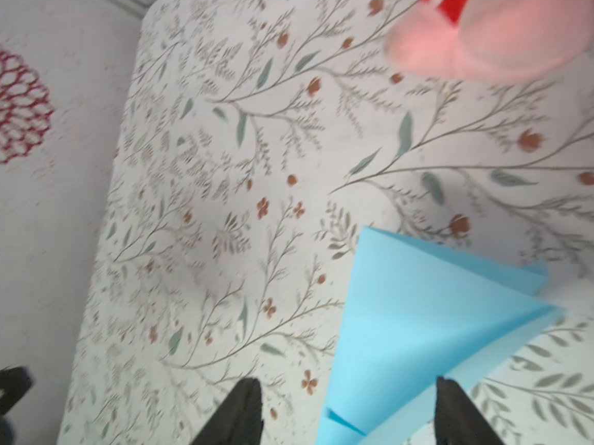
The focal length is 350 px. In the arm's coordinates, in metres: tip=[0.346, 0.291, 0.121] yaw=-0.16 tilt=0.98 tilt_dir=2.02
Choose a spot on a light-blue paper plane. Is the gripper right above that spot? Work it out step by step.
Light-blue paper plane: pixel (441, 310)
Where the gripper would land: (450, 367)
Offset right in the picture ~ 0.000 m
Offset up in the picture ~ 0.021 m
Picture right, in the arm's axes = (cos(yaw), sin(yaw)) = (cos(-0.16), sin(-0.16)) = (0.987, -0.159)
Picture up, in the arm's axes = (-sin(yaw), cos(yaw)) = (0.159, 0.987)
Move = offset right * picture right + offset up * picture up = 0.000 * (0.987, -0.159) + 0.021 * (0.159, 0.987) = (0.003, 0.021) m
Goal = tip + move = (0.346, 0.291) + (0.003, 0.021) = (0.349, 0.312) m
Length of the move = sqrt(0.003**2 + 0.021**2) = 0.021 m
Lined up (within 0.02 m)? 0.021 >= 0.02, so no
